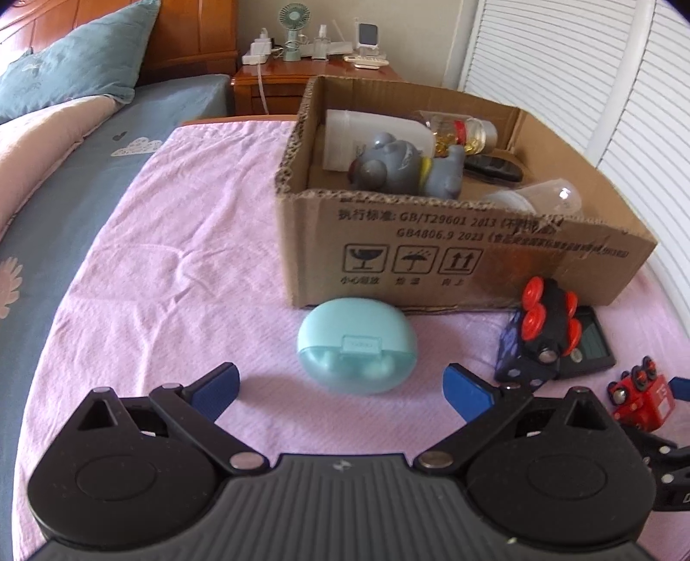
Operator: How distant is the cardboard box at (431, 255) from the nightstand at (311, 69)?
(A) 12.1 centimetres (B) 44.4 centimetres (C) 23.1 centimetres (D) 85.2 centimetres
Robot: D
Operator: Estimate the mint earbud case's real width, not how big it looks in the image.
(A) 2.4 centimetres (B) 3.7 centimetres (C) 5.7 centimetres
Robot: C
